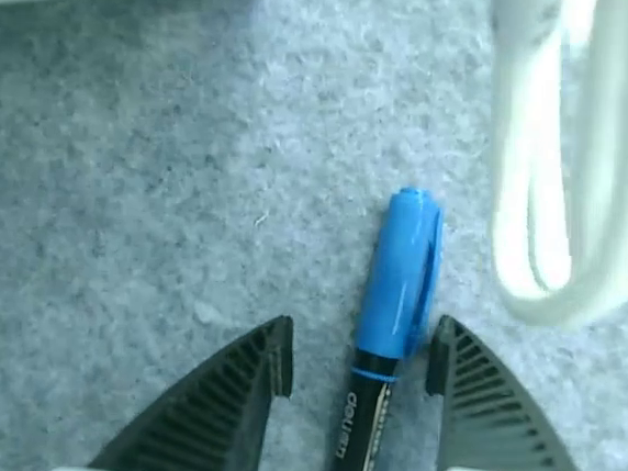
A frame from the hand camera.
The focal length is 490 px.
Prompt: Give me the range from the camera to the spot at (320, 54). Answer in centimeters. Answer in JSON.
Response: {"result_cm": 14.0}

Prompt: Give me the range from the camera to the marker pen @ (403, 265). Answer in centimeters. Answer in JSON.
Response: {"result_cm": 11.8}

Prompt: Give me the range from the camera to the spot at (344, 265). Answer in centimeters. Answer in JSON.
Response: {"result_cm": 13.2}

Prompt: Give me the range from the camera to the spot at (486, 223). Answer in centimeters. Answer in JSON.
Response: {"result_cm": 13.0}

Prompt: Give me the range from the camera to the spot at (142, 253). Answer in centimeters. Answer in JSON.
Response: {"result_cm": 13.8}

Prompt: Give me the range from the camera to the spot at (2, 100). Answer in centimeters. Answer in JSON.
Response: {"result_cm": 14.8}

